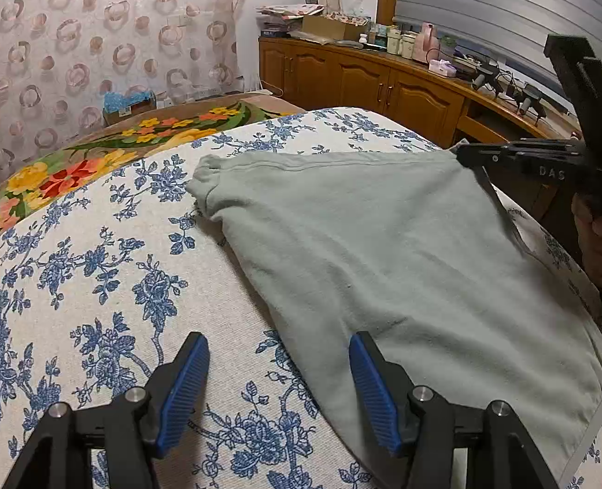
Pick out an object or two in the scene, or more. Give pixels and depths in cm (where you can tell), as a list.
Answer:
- blue-flowered white cloth (65, 291): 12.6 cm
- patterned curtain (74, 51)

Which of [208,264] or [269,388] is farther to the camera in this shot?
[208,264]

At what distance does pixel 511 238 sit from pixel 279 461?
213 millimetres

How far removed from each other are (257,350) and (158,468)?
7.1 centimetres

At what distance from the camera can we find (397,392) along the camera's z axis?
75 mm

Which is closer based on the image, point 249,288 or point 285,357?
point 285,357

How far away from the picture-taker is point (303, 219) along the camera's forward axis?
0.523 ft

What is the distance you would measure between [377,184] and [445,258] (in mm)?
67

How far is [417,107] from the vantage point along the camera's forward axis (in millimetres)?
1101

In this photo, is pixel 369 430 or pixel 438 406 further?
pixel 369 430

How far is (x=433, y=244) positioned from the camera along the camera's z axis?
0.531ft

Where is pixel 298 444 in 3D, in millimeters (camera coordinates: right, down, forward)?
(0, 79, 93)

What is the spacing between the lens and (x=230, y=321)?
0.13 m

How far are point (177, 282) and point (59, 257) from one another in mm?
99

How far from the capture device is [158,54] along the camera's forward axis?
1.33 meters

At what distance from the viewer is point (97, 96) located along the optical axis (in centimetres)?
124.5

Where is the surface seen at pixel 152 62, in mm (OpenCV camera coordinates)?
(-895, -1175, 1342)

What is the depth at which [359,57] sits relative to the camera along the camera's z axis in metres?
1.20
